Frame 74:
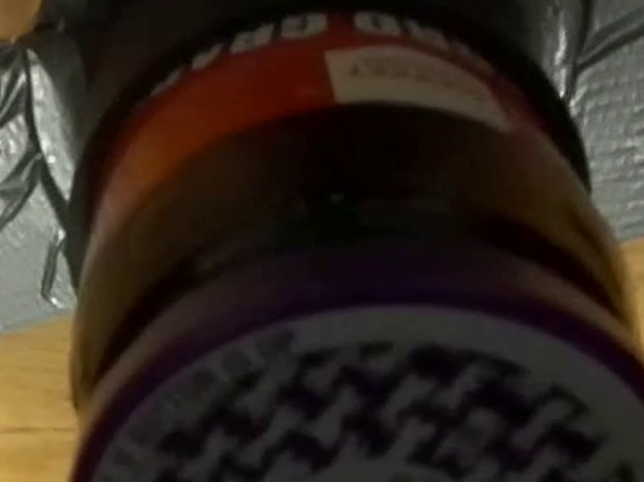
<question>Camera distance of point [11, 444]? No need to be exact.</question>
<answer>About 283 millimeters.</answer>
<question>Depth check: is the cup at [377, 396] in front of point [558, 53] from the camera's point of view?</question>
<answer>Yes.</answer>
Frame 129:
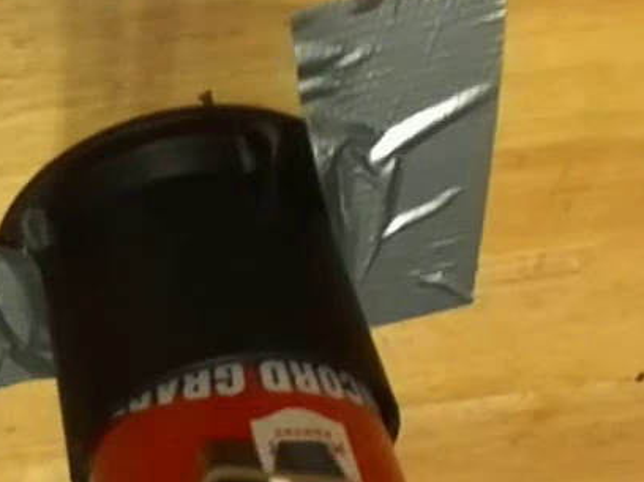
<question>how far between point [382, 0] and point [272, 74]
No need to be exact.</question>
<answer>About 29 millimeters.</answer>
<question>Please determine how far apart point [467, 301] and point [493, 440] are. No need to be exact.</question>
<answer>About 90 millimeters.</answer>
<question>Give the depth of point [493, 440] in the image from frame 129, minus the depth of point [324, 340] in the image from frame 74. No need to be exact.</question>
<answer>324 millimeters.</answer>
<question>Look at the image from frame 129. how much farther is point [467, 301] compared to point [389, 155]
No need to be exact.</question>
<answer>About 58 millimeters.</answer>
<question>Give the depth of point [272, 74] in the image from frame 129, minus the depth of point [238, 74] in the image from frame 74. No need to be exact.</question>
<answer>125 millimeters.</answer>
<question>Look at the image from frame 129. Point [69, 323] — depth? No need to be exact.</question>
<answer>About 270 millimeters.</answer>
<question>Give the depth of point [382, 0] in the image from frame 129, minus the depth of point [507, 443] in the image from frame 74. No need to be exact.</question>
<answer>152 millimeters.</answer>
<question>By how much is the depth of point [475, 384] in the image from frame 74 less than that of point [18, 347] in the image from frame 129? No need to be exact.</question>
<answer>210 millimeters.</answer>
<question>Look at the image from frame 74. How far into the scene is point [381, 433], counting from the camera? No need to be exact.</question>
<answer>About 120 millimeters.</answer>
